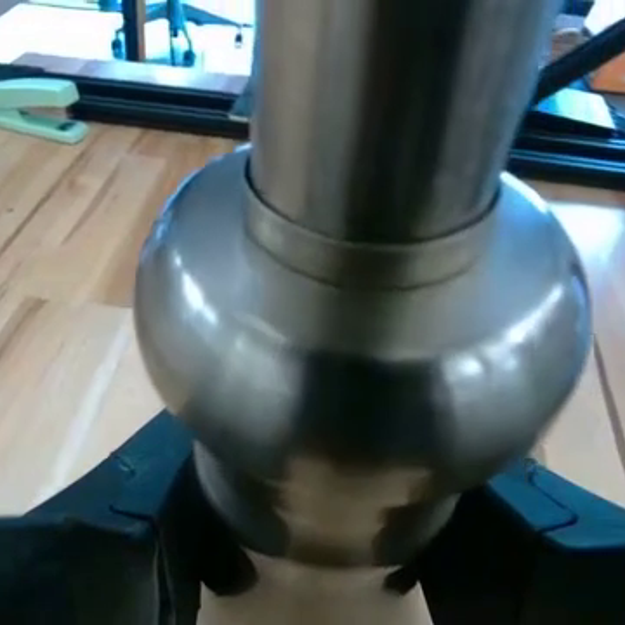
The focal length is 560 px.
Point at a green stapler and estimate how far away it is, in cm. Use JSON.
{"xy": [21, 103], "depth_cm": 60.3}
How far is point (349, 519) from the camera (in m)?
0.07
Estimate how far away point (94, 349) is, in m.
0.38
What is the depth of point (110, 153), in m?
0.60
